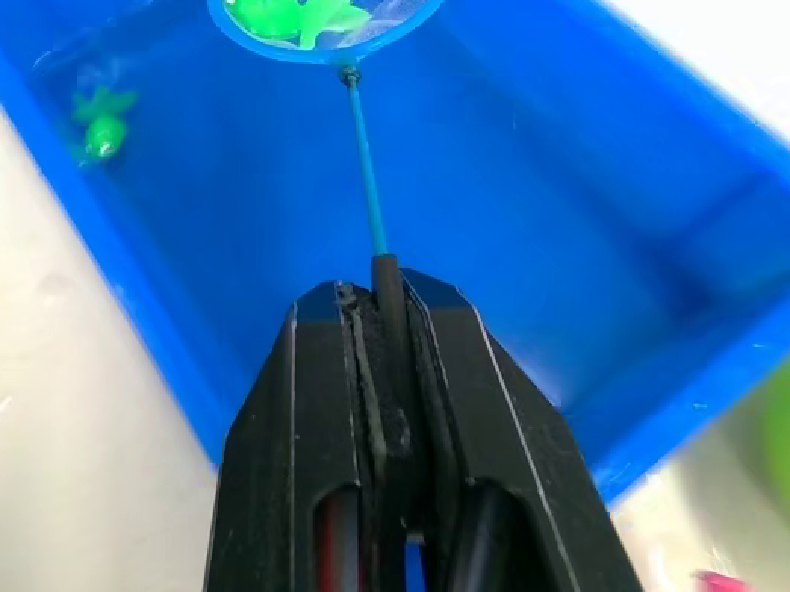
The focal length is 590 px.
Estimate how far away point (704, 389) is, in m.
0.135
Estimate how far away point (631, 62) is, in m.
0.178
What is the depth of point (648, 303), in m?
0.196
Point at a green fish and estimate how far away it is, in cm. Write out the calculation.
Position in the image: (267, 9)
Opposite edges: (232, 15), (362, 9)
Span in pixels = sqrt((362 - 232)**2 + (15 - 9)**2) = 130 px
True span ~ 3.8 cm
Distance = focal length * true span / span in pixels = 590 * 3.8 / 130 = 17.2 cm
